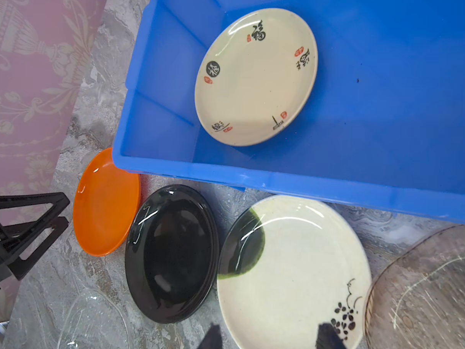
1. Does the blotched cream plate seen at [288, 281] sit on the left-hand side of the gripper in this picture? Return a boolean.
False
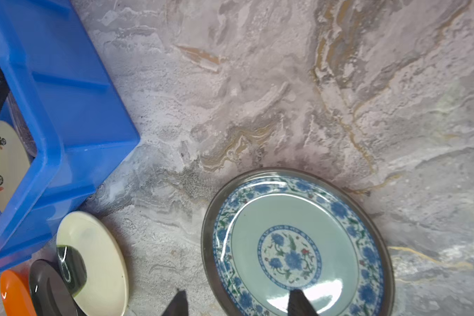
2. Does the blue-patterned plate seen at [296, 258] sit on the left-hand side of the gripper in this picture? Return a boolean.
False
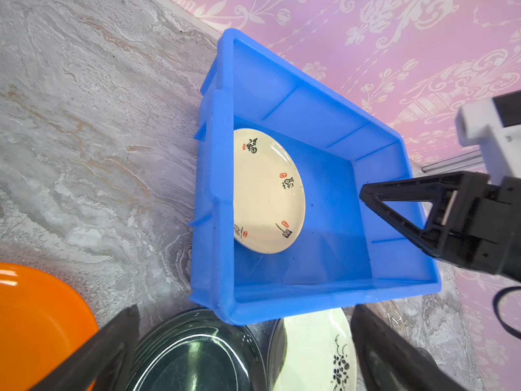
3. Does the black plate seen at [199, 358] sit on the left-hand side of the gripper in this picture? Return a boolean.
True
